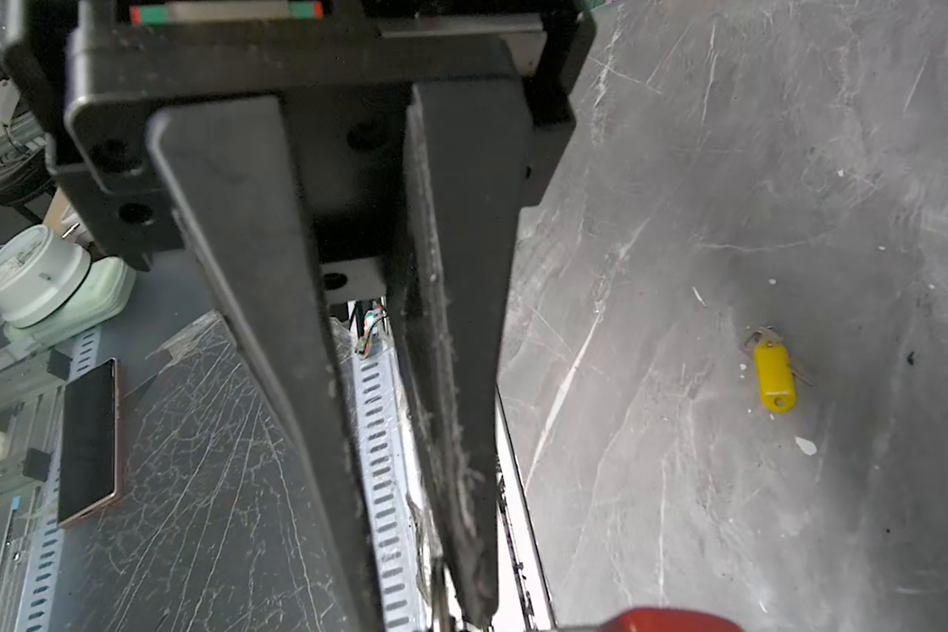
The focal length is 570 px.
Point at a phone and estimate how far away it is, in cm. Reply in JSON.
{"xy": [91, 417], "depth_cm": 61.6}
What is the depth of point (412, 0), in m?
0.102
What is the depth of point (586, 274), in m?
0.493
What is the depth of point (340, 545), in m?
0.082
